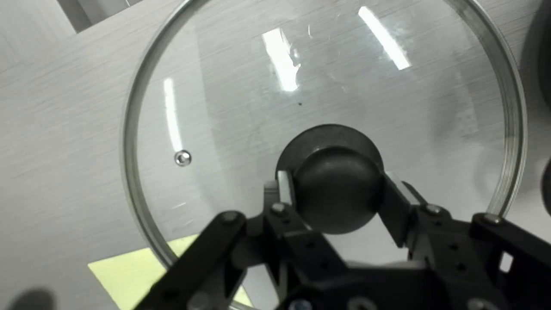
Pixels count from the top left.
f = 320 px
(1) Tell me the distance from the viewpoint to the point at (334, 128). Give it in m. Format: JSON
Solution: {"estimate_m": 0.171}
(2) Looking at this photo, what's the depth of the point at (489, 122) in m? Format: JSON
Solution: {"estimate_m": 0.366}
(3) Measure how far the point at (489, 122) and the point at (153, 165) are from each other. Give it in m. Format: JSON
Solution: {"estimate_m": 0.417}
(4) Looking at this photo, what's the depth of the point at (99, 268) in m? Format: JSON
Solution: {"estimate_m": 0.505}
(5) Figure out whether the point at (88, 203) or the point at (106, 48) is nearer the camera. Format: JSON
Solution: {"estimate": "point at (106, 48)"}
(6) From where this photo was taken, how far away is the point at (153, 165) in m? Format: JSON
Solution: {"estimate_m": 0.421}
